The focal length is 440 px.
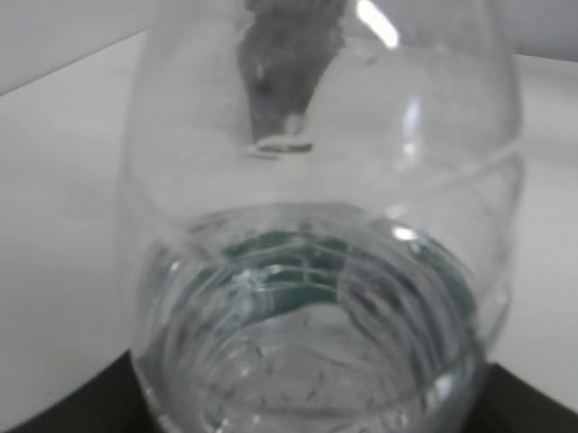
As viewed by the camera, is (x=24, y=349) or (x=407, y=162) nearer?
(x=24, y=349)

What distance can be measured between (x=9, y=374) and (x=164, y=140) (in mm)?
186

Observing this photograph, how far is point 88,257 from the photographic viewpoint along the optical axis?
23.5 cm

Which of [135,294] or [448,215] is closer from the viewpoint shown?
[135,294]

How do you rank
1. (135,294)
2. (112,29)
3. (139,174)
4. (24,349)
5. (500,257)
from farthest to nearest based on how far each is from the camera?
(112,29) → (139,174) → (500,257) → (135,294) → (24,349)

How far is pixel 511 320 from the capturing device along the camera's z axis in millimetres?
216

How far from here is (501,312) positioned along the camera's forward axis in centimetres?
21.8

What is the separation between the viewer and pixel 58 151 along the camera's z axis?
321 mm

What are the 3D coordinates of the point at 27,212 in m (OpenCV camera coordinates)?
(-0.153, 0.006, 0.262)

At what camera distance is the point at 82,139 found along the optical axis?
0.337m

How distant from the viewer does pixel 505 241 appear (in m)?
0.263

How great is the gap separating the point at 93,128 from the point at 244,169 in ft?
0.451

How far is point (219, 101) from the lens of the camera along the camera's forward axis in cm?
36.3

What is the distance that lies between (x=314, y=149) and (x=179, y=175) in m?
0.100

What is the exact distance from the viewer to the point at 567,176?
0.332 meters

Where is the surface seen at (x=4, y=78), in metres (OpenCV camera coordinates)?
(-0.250, -0.108, 0.395)

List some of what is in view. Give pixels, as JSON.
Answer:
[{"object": "cestbon bottle", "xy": [316, 270]}]

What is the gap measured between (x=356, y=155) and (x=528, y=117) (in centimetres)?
19.9
